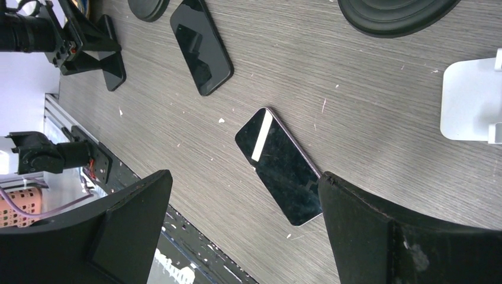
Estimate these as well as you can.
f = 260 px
* **side shift to align with the phone at 288,174:** 53 mm right
* **range to the small white stand at 471,103 from gripper tips:** 204 mm
* **the phone at 288,174 z distance from camera:** 316 mm
